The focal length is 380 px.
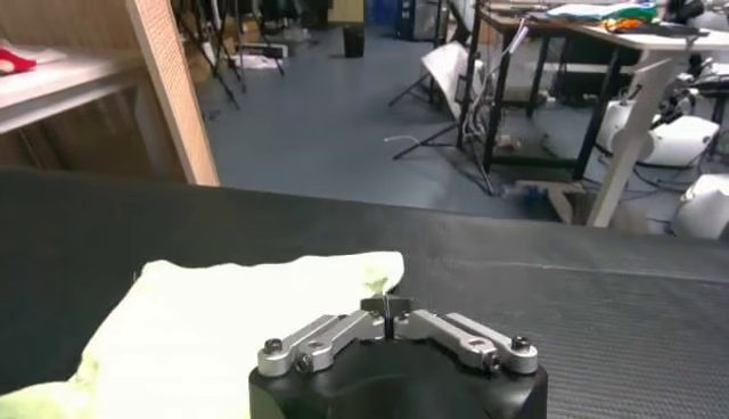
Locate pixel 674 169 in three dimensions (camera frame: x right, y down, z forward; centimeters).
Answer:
(165.8, -24.9, 199.2)

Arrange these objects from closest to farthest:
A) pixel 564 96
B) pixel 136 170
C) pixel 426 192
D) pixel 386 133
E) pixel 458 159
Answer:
pixel 136 170 → pixel 426 192 → pixel 458 159 → pixel 386 133 → pixel 564 96

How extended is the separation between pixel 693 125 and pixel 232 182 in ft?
8.155

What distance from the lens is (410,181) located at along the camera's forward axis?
196.9 cm

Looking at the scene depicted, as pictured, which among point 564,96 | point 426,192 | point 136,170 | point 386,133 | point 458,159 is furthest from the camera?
point 564,96

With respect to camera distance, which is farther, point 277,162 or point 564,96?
point 564,96

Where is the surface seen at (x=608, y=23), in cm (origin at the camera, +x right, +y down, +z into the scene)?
(72.6, -57.5, 110.9)

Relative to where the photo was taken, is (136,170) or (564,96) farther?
(564,96)

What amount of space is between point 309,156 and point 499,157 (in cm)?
109.2

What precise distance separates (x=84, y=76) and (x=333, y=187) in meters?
1.259

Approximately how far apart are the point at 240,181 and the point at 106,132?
1035 millimetres

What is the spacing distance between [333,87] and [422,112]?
3.269ft

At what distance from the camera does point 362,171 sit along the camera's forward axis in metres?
2.081

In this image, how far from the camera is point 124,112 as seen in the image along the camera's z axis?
0.960m

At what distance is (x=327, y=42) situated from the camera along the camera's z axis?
5037 millimetres

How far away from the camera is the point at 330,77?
11.943 ft

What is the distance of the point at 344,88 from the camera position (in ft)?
11.010

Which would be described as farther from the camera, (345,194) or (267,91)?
(267,91)

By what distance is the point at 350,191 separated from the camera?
74.90 inches

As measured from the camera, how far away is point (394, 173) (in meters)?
2.045

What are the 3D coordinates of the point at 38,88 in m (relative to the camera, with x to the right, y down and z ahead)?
(-0.600, -0.232, 0.678)

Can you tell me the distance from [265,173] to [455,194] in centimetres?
103.0

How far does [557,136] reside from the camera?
7.956ft
